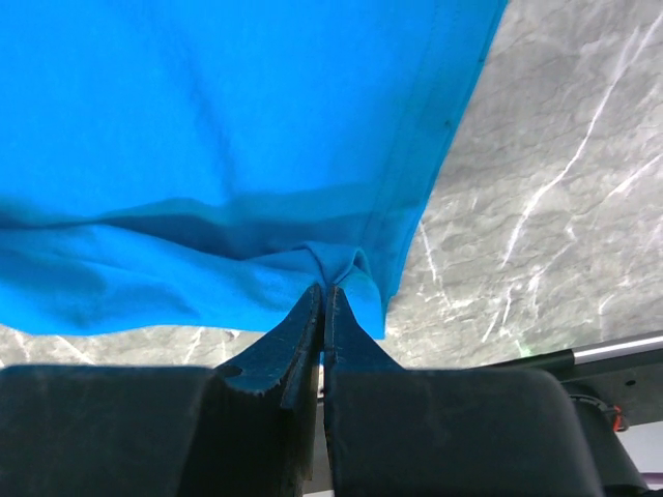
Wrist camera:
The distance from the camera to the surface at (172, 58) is 14.3 centimetres.
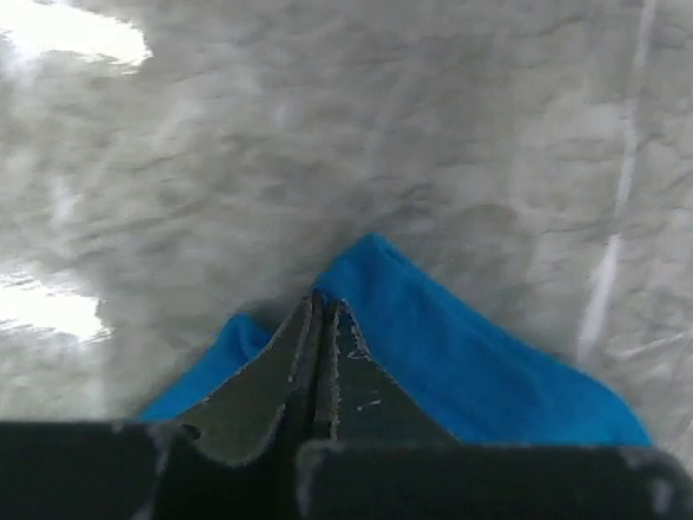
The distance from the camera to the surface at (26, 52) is 12.8 centimetres.
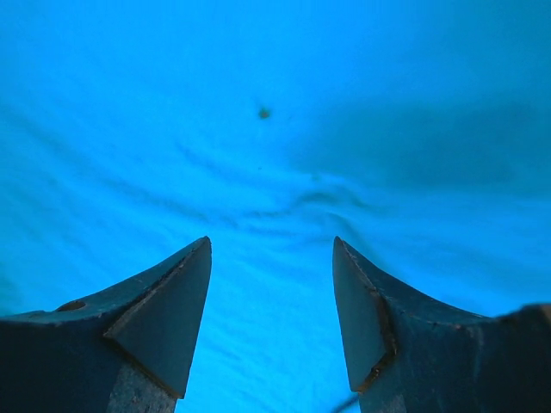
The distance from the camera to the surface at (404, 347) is 6.0 centimetres.
